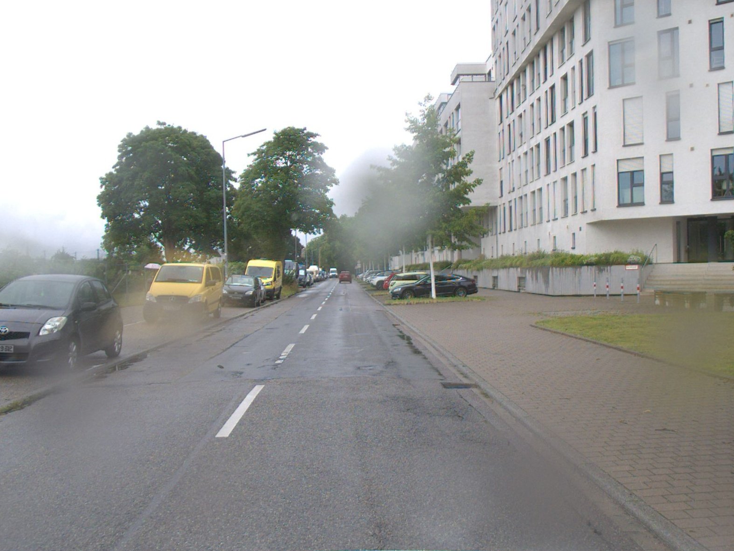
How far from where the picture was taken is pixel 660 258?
39120 millimetres

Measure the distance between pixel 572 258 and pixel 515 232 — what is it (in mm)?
21534

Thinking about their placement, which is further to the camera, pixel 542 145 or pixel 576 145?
pixel 542 145

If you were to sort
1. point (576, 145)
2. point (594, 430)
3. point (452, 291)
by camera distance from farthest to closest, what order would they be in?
point (576, 145) → point (452, 291) → point (594, 430)

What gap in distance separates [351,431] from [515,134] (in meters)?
53.1

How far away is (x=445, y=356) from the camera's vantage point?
43.8 feet

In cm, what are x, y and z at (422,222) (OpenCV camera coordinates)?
(274, -249, 3703)

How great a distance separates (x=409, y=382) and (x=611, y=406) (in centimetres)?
288

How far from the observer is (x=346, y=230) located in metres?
67.2

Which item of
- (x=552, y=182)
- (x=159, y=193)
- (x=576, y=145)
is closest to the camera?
(x=576, y=145)

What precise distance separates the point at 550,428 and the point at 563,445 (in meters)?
0.54

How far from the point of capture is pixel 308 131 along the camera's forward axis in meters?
63.6

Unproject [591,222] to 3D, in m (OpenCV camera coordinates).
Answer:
(12.36, -2.76, 41.37)

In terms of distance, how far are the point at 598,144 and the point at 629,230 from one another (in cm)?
460

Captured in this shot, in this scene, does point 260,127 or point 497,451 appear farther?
point 260,127

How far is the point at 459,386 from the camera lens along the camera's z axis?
390 inches

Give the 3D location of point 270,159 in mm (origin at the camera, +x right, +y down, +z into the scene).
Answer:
(-8018, -9076, 62041)

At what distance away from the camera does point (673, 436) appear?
6.48 meters

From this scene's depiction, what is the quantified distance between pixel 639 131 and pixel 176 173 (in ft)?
164

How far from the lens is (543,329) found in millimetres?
17321

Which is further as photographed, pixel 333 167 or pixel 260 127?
pixel 333 167

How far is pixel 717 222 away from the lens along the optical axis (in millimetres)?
37573

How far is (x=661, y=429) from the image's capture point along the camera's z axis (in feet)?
22.3
